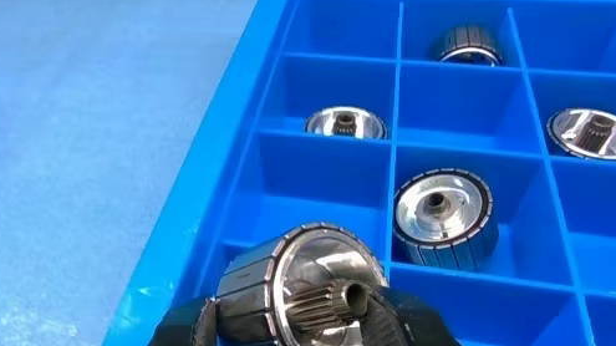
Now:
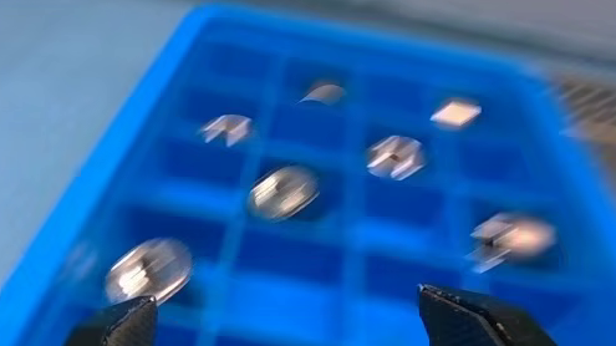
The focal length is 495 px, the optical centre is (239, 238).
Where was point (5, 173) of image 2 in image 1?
[79, 195]
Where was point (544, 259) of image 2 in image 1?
out of view
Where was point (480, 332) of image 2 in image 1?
on the gripper
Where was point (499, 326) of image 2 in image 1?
on the gripper
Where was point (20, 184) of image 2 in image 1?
[97, 208]
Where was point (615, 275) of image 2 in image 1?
out of view
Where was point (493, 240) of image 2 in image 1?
out of view
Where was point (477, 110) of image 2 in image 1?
out of view
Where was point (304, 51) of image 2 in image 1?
out of view
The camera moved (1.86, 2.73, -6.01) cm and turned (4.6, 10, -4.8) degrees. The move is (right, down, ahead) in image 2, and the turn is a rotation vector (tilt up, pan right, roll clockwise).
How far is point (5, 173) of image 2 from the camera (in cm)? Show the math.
Match in image 1: (79, 195)
Lens distortion: small
With the camera's turn undone = (79, 195) rotated by (-4.6, -10, 4.8) degrees = (-19, 215)
Parallax in y = 215 − 173 = 42 px
Pixels from centre = 215 − 238 = -23 px
Depth = (focal length × move down − pixels from centre × move ahead) ÷ parallax = (495 × 2.73 − (-23) × (-6.01)) ÷ 42 = (1351.35 − 138.23) ÷ 42 = 1213.12 ÷ 42 = 28.9 cm
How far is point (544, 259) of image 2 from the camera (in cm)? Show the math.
Match in image 1: out of view, so can't triangulate
Depth by eye ≈ 22.6 cm
